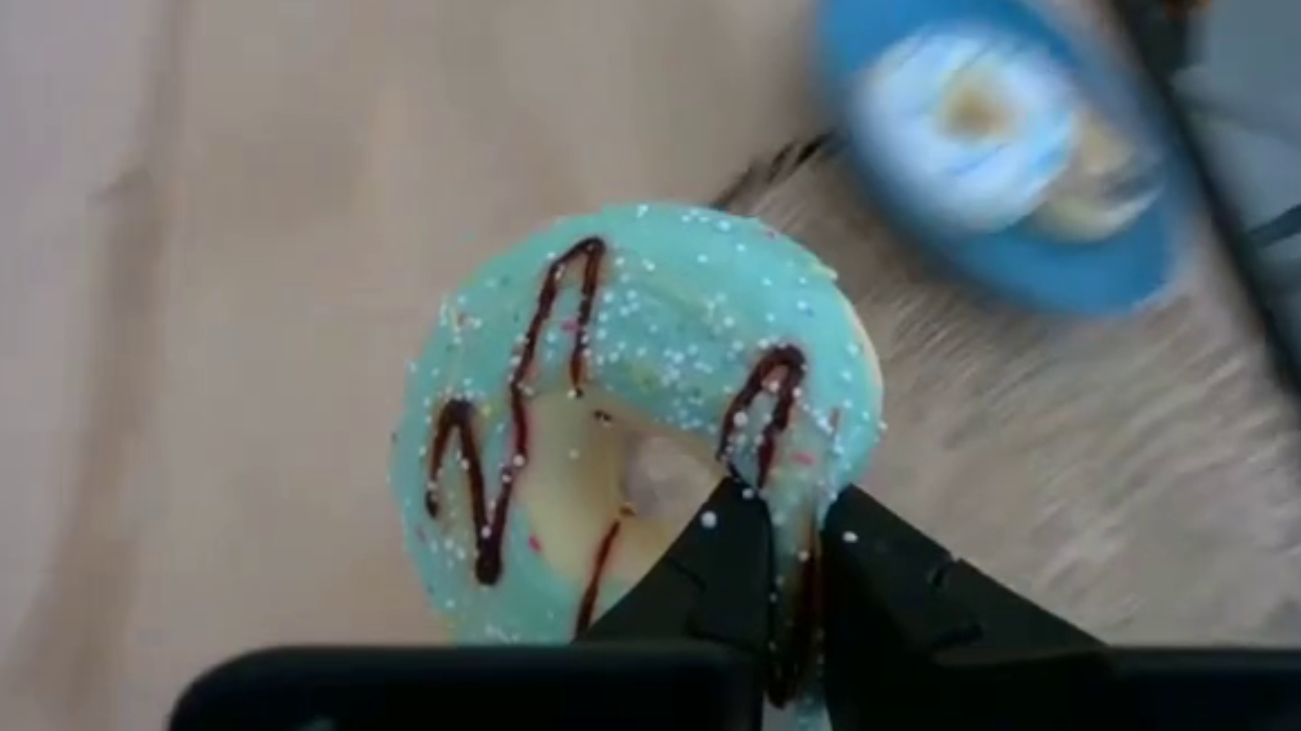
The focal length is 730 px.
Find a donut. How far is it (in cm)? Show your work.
Location: (961, 108)
Opposite edges: (891, 50), (1046, 190)
Apparent size = sqrt((1046 - 891)**2 + (190 - 50)**2) = 209 px
Actual size ~ 7.8 cm
Depth = focal length * actual size / apparent size = 730 * 7.8 / 209 = 27.2 cm
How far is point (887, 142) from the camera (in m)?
0.26
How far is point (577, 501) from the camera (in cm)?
10.1
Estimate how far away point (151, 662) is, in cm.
14.9
